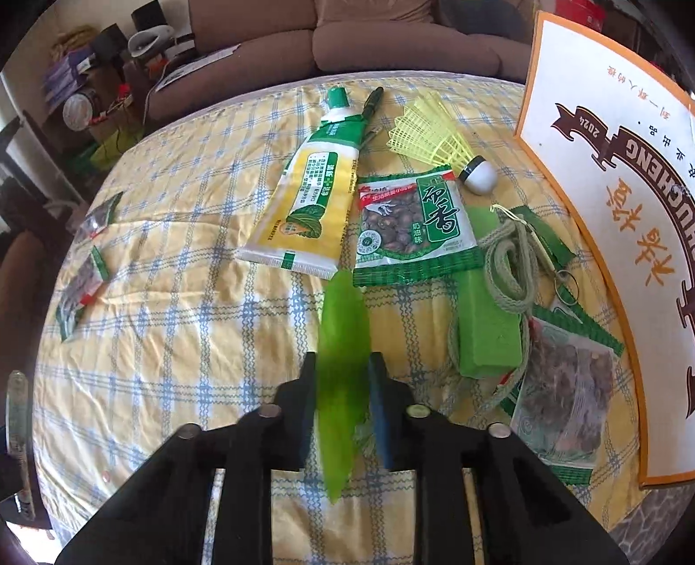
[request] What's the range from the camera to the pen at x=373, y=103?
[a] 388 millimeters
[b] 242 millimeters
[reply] b
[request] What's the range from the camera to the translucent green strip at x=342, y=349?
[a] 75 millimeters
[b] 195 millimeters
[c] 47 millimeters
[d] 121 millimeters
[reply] d
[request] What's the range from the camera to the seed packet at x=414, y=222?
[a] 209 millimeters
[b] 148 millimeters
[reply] b
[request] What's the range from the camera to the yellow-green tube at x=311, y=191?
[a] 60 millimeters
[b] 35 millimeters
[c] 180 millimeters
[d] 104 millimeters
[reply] c
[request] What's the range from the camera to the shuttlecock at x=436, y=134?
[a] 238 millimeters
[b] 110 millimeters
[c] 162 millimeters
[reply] c
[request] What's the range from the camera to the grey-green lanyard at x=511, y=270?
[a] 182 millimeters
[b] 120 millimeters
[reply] b
